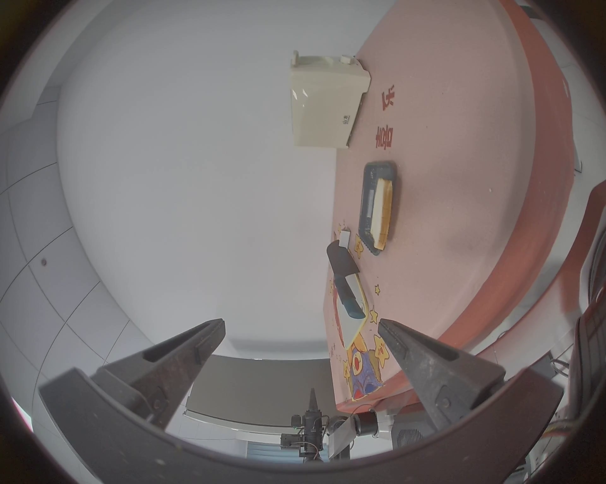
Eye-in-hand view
Determine the distance from the spot at 279,353 to the spot at 214,369. Use inches. Just the number. 25.2
How much farther than the spot at 248,184 is the spot at 214,369 from the camera, in inches? Just the number. 10.3
If I drew a straight line from the spot at 353,165 to the spot at 195,182, how long would it be, in inches? Just the number. 25.0
depth from camera for the spot at 353,165
Use inches. Just the number. 15.6
